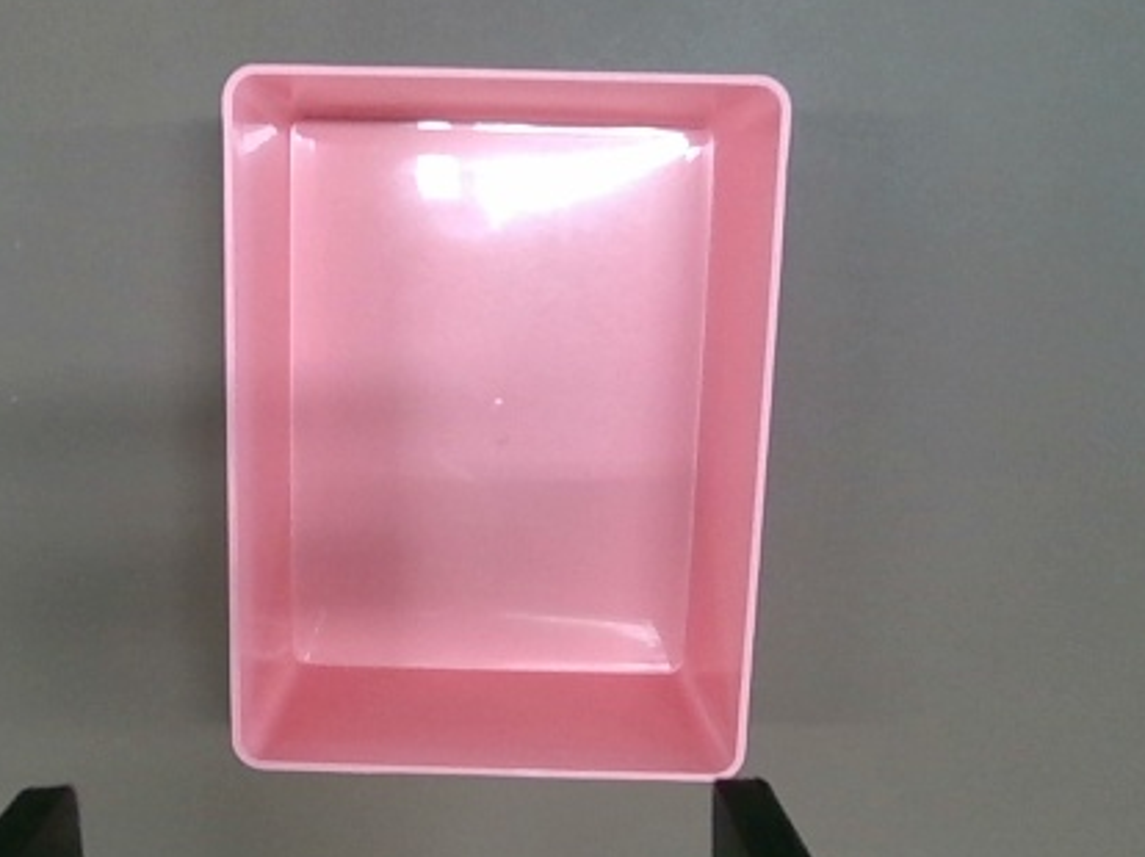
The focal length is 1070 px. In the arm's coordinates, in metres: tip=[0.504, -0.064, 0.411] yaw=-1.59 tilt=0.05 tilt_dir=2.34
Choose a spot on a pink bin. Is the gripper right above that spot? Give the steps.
Pink bin: at (504, 424)
Spot straight below the gripper: (469, 403)
Error right in the picture ~ 0.018 m
Error up in the picture ~ -0.011 m
Picture right, in the arm's axes = (cos(yaw), sin(yaw)) = (cos(-1.59), sin(-1.59)) = (-0.019, -1.000)
Picture up, in the arm's axes = (-sin(yaw), cos(yaw)) = (1.000, -0.019)
Move = error right * picture right + error up * picture up = 0.018 * (-0.019, -1.000) + (-0.011) * (1.000, -0.019) = (-0.011, -0.018) m
Target = tip + move = (0.504, -0.064) + (-0.011, -0.018) = (0.493, -0.082) m
Distance to move = sqrt((-0.011)**2 + (-0.018)**2) = 0.021 m
Lined up (within 0.02 m)? 0.021 >= 0.02, so no
